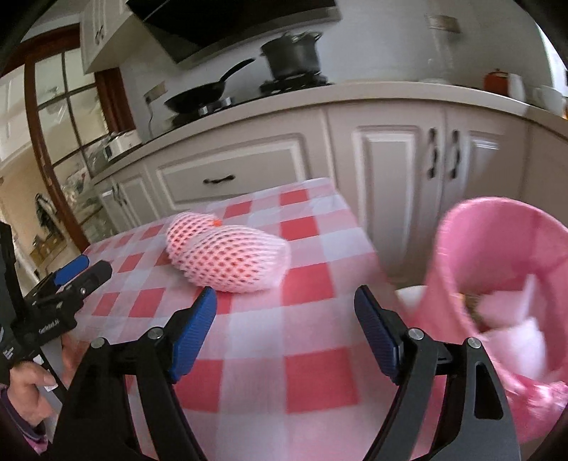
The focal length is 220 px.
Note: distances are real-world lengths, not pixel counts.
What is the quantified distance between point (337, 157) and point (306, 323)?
44.6 cm

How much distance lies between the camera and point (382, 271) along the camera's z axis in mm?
226

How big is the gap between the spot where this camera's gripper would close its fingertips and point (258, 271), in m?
0.088

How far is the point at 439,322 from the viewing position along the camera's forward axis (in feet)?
0.367

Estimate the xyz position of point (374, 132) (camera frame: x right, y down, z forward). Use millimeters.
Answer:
(211, -244, 452)

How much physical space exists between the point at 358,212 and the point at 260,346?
507 millimetres

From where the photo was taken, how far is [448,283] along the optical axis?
0.109 meters

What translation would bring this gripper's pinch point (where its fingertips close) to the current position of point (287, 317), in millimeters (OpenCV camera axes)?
(0, 46, 78)

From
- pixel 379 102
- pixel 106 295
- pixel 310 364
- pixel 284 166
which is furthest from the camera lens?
pixel 284 166

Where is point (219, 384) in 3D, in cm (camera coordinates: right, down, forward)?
(-6.0, 13.5, 15.5)

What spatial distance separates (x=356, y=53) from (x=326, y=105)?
2.053 ft

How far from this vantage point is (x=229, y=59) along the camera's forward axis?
0.870 m

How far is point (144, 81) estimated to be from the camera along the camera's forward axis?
1043mm

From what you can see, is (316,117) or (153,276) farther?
(316,117)

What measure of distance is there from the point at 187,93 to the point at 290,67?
1.408 feet

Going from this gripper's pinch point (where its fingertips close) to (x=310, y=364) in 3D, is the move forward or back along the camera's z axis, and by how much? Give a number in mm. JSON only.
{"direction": "forward", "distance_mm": 32}

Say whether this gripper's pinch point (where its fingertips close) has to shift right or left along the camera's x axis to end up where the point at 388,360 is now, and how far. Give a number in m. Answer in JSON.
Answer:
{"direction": "right", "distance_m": 0.037}

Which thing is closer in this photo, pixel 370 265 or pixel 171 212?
pixel 370 265

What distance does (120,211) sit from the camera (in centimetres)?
105.4

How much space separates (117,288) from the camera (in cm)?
30.2

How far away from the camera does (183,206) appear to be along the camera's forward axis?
0.827 m

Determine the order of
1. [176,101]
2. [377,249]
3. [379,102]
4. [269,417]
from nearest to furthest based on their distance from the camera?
[269,417] < [379,102] < [377,249] < [176,101]

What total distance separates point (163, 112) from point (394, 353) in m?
1.682

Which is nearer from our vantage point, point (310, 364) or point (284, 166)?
point (310, 364)

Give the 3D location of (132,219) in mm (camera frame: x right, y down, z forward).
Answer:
(-900, -88, 1049)

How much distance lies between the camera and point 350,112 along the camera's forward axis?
43.9 cm

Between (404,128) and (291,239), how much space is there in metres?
0.389
